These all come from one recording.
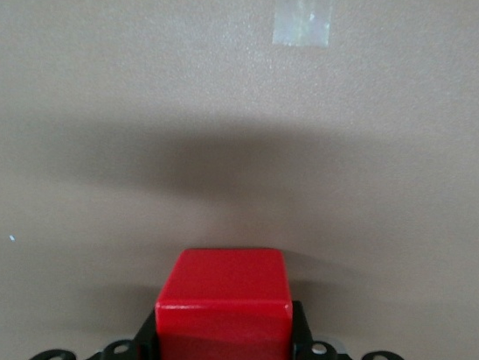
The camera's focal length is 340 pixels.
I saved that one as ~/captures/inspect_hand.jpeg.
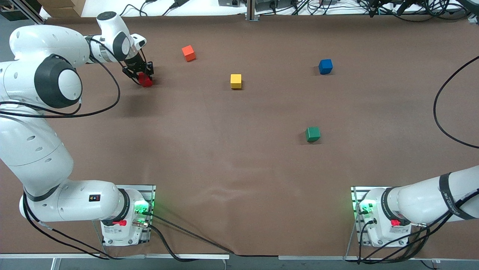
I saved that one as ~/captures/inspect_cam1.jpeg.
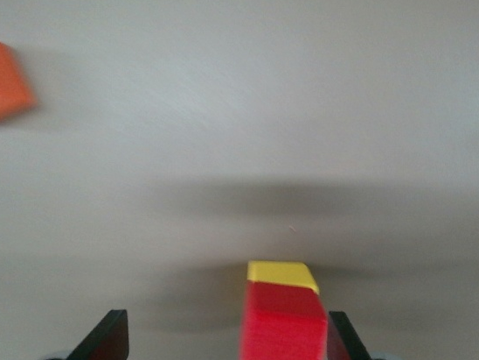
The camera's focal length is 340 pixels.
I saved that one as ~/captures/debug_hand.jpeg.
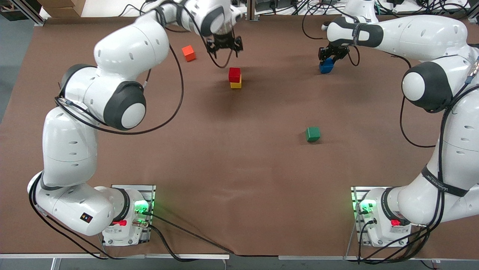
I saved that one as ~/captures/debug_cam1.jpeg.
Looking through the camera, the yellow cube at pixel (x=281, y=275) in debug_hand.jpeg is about 27.0 cm away.
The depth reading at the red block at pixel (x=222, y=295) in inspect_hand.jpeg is 12.6 cm.
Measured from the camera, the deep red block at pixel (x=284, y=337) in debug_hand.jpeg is 20.4 cm away.
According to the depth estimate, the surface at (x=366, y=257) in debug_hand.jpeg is 29.8 cm from the camera.
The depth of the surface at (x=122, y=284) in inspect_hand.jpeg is 17.1 cm.
